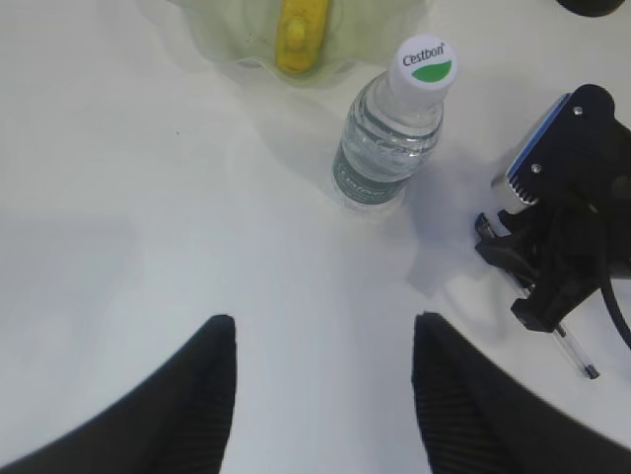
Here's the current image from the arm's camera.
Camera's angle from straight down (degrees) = 14
